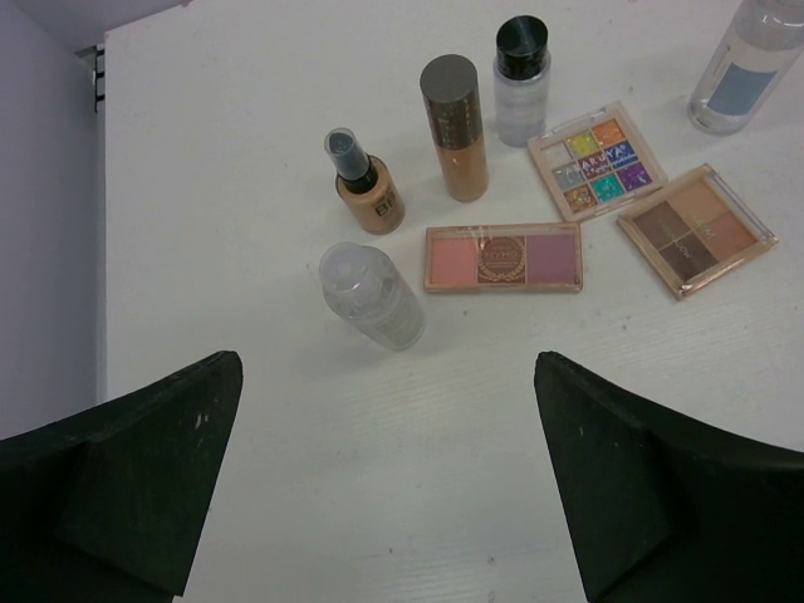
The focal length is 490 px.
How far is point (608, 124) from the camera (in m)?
0.34
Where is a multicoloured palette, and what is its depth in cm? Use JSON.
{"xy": [596, 162], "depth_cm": 33.6}
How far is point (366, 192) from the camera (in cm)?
31.5
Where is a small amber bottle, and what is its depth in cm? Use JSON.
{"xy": [364, 185], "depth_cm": 30.9}
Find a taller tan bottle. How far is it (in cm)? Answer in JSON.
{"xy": [447, 82], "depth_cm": 25.0}
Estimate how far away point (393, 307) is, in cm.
26.1
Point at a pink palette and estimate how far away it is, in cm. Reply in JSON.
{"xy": [515, 256], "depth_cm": 33.0}
